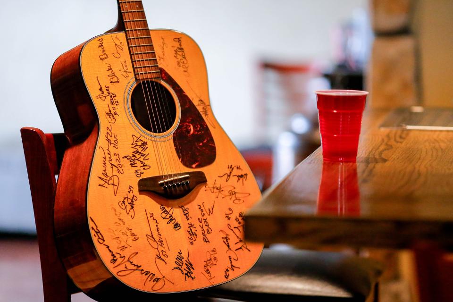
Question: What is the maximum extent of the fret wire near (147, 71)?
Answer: 5 centimetres

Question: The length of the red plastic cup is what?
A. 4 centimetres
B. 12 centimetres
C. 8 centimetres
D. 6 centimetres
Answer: B. 12 centimetres

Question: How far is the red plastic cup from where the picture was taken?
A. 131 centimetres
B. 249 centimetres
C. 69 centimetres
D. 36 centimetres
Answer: A. 131 centimetres

